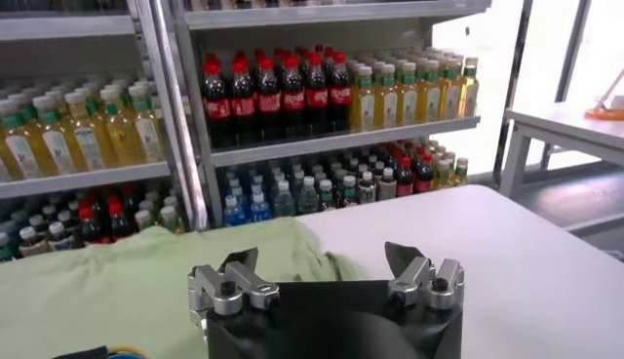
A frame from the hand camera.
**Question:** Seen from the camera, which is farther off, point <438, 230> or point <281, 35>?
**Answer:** Point <281, 35>

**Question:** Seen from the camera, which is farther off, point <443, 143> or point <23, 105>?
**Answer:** Point <443, 143>

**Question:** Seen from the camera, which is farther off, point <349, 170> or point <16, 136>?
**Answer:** Point <349, 170>

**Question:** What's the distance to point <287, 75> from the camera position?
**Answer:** Around 89.6 centimetres

